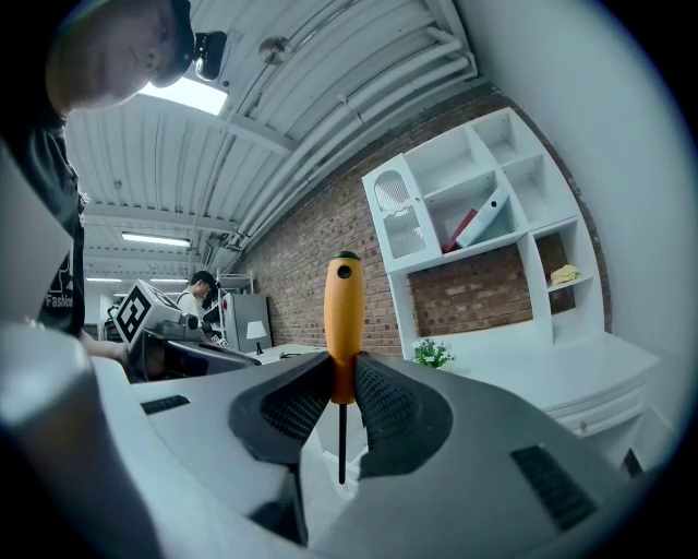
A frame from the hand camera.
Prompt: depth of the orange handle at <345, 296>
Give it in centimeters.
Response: 10

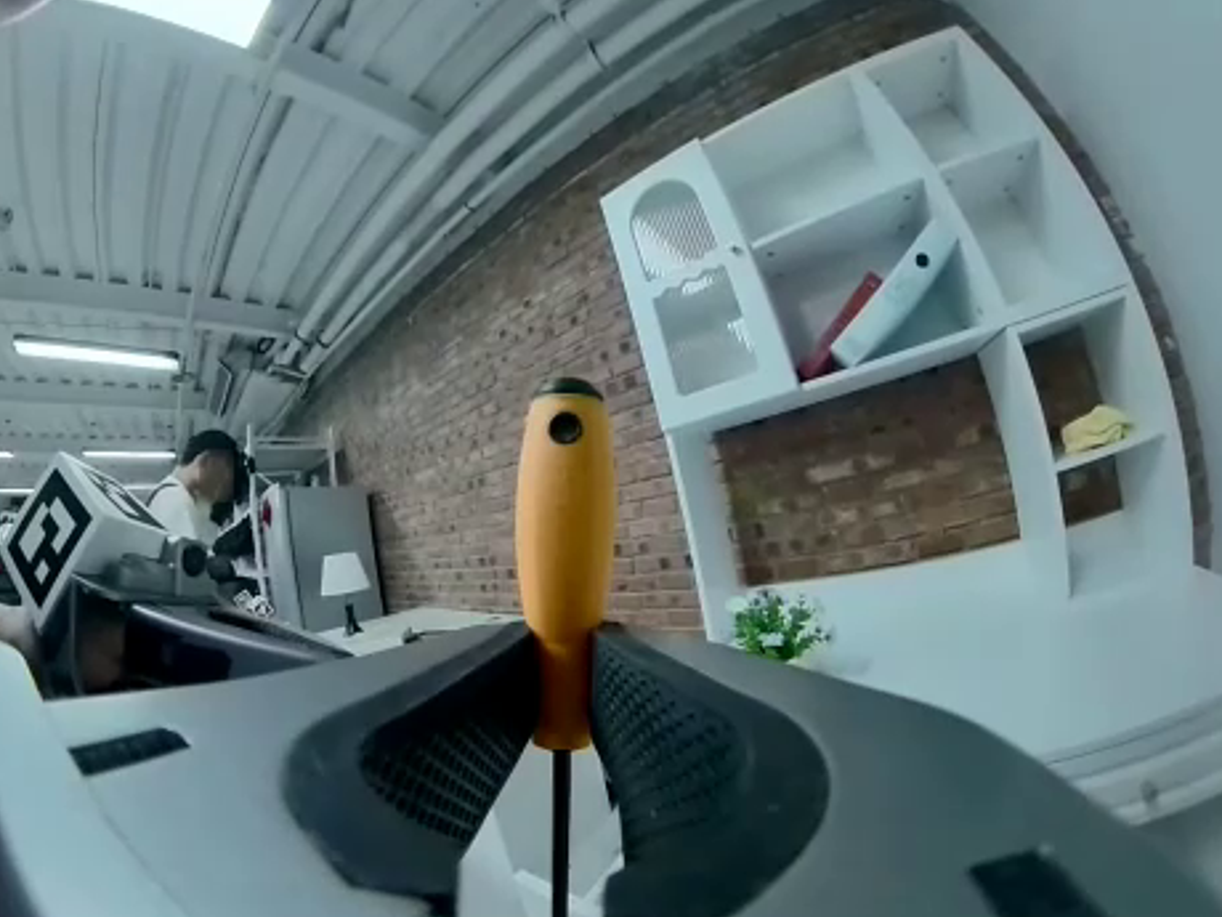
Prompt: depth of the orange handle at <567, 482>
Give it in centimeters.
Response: 11

